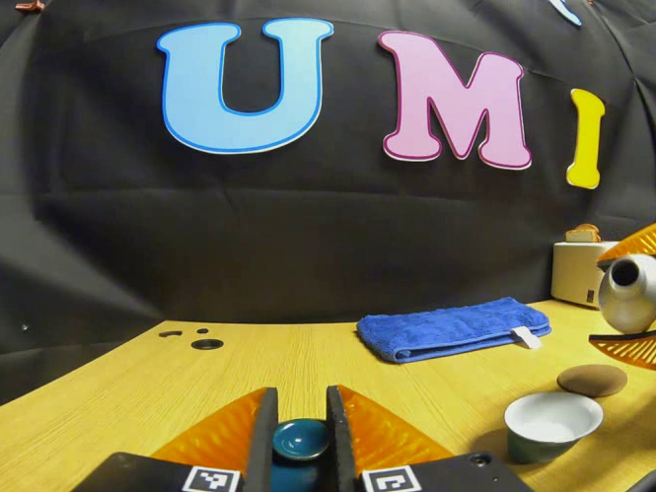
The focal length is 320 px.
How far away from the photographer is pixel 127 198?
493mm

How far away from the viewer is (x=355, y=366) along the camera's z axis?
16.47 inches

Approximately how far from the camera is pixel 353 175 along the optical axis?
560mm

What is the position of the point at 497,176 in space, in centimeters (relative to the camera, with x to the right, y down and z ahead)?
(37.1, -16.7, 60.1)

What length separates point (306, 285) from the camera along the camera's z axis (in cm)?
60.6

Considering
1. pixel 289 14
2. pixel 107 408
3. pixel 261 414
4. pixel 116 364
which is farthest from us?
pixel 289 14

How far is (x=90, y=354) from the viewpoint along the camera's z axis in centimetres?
49.7

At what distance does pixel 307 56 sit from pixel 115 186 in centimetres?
44.9

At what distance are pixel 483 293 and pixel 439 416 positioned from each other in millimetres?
485

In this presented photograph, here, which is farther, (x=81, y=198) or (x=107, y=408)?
(x=81, y=198)

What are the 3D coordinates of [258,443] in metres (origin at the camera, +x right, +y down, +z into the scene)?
(-0.022, 0.078, 0.088)

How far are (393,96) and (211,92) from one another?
334 mm

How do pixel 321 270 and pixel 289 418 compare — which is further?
pixel 321 270

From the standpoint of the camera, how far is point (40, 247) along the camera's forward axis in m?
0.43

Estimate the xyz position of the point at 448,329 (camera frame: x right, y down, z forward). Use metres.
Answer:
(0.204, 0.159, 0.488)

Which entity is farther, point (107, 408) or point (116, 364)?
point (116, 364)

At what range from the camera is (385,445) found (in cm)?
8.7

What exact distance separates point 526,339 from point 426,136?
0.45m

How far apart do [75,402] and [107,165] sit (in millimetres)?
466

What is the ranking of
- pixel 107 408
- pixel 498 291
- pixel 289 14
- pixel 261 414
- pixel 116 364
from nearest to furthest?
pixel 261 414 < pixel 107 408 < pixel 116 364 < pixel 289 14 < pixel 498 291

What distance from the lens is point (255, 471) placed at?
70 millimetres

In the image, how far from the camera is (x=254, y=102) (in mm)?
490

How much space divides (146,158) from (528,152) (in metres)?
0.80
